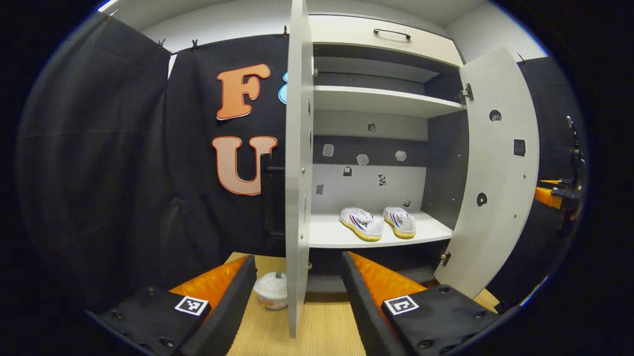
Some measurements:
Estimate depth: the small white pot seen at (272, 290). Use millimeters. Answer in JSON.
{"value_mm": 487}
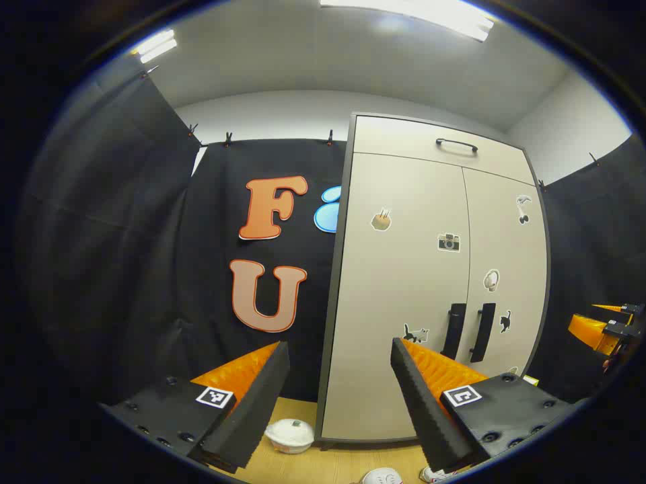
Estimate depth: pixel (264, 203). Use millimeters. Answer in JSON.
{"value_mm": 863}
